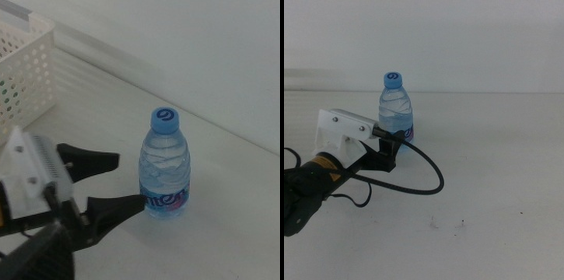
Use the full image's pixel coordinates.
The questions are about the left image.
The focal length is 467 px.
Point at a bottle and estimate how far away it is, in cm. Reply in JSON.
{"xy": [165, 165], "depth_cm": 54.5}
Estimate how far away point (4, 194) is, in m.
0.44
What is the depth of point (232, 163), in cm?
70.5
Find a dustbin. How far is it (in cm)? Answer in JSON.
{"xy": [13, 71], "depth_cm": 63.4}
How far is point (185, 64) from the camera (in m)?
0.71
